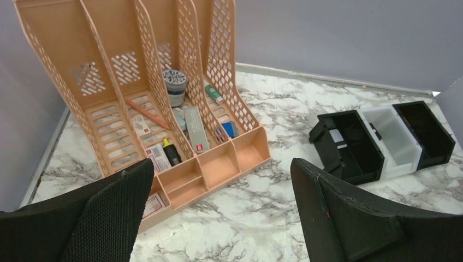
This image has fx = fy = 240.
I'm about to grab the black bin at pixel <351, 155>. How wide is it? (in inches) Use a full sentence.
The black bin at pixel <351, 155> is approximately 5.3 in in width.
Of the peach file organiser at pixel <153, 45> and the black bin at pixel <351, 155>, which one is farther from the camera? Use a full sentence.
Between the black bin at pixel <351, 155> and the peach file organiser at pixel <153, 45>, the one lying at greater depth is the black bin.
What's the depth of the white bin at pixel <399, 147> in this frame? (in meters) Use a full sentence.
From the viewpoint of this photo, the white bin at pixel <399, 147> is 0.630 m away.
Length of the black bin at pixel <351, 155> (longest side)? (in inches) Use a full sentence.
At full length, the black bin at pixel <351, 155> measures close to 7.5 in.
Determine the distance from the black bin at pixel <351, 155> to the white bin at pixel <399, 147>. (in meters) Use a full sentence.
The distance from the black bin at pixel <351, 155> to the white bin at pixel <399, 147> is 0.133 m.
